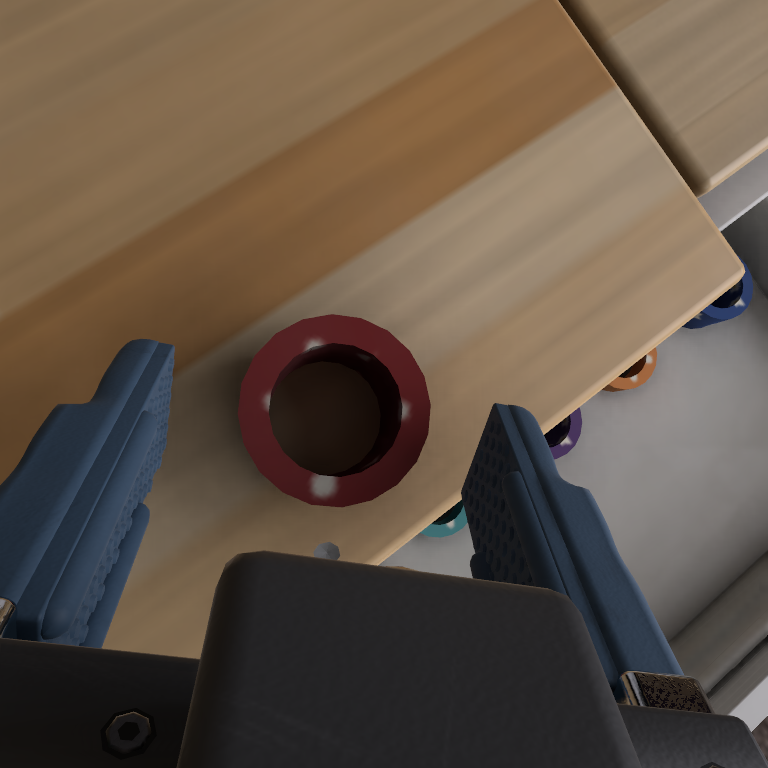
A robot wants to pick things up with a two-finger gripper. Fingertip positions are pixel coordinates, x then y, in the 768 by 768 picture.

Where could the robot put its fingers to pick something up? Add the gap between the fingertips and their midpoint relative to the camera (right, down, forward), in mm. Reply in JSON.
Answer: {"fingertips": [[257, 310], [398, 521]], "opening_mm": 69, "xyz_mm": [-15, 9, 180]}

